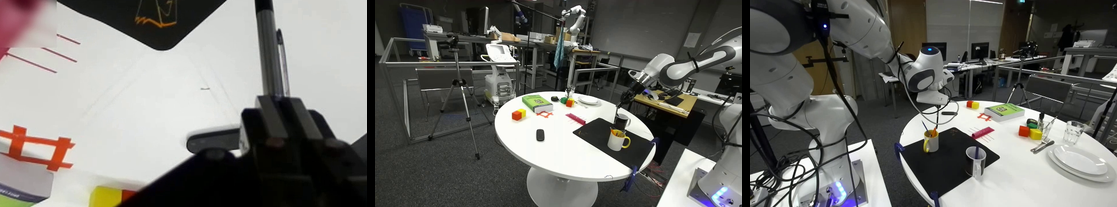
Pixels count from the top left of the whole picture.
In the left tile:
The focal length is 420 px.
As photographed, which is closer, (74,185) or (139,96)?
(139,96)

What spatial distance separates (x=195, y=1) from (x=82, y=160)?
37.6cm

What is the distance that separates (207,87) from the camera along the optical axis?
0.549m

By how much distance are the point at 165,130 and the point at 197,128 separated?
46mm

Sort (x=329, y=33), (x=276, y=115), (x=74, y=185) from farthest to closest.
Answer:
(x=74, y=185), (x=329, y=33), (x=276, y=115)

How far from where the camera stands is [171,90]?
0.550 m

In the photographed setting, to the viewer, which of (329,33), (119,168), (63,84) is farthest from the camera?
(119,168)

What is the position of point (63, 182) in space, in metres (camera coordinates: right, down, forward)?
(-0.212, 0.139, 0.759)

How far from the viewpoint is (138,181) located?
76.2 cm

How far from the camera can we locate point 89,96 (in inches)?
22.01

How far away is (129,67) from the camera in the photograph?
1.688ft

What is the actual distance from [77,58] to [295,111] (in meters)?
0.390

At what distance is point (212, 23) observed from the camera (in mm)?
456

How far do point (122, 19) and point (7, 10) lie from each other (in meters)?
0.112

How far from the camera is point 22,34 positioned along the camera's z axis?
0.465 m

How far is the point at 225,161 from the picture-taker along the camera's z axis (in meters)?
0.120

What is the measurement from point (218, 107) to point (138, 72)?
12.8 cm

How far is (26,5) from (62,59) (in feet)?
0.329

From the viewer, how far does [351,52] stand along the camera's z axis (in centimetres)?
49.8

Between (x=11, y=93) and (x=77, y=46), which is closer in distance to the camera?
(x=77, y=46)

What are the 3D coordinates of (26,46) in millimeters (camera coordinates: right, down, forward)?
(-179, -66, 480)

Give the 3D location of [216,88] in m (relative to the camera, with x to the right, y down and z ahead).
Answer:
(0.044, -0.021, 0.549)

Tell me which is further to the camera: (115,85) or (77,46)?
(115,85)
